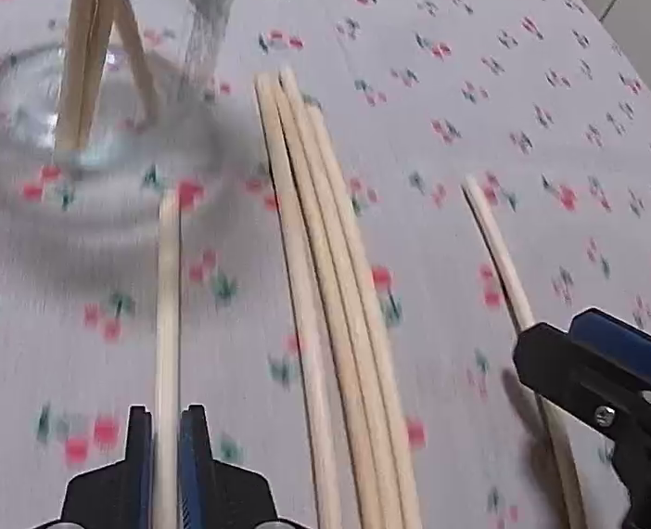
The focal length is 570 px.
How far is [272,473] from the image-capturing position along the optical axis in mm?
131

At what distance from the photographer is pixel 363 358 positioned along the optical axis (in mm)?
155

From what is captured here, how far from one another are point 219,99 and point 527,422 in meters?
0.145

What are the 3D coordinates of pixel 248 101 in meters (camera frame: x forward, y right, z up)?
(0.192, -0.025, 0.056)

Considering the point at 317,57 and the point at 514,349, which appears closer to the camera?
the point at 514,349

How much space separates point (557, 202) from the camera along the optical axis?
225 millimetres

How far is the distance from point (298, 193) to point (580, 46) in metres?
0.248

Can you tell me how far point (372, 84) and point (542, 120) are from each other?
93 millimetres

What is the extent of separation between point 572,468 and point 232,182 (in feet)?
0.464

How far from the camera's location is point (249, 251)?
0.160 meters

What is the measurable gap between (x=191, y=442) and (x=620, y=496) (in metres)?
0.151

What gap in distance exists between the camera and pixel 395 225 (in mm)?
185

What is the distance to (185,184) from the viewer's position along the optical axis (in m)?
0.164

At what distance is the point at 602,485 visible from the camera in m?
0.166

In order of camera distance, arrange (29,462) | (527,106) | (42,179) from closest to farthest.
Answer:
1. (29,462)
2. (42,179)
3. (527,106)

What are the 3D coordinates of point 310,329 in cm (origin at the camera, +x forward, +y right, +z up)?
(15.5, -0.4, -1.7)

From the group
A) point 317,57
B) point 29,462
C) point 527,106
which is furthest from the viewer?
point 527,106

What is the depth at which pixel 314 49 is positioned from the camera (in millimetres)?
220

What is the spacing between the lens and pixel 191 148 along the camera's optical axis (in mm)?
173

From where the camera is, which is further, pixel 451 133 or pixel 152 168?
pixel 451 133

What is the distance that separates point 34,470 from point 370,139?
0.152 meters

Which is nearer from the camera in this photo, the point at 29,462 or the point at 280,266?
the point at 29,462

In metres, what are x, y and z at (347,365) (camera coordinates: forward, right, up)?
(0.152, 0.006, -0.027)
